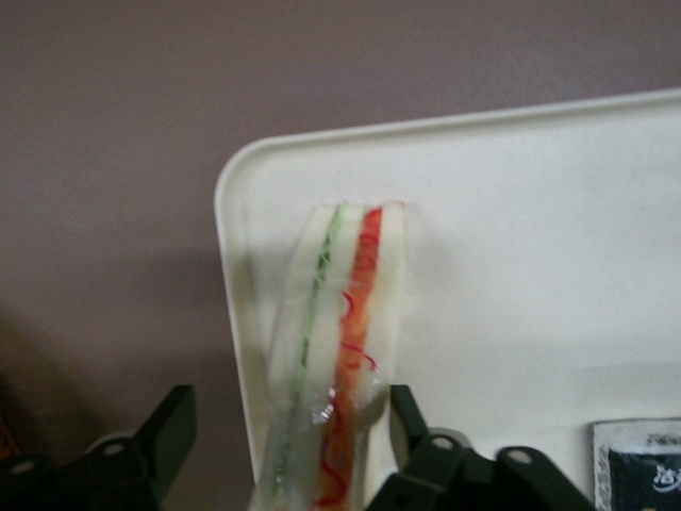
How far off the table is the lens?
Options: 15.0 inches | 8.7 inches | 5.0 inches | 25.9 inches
8.7 inches
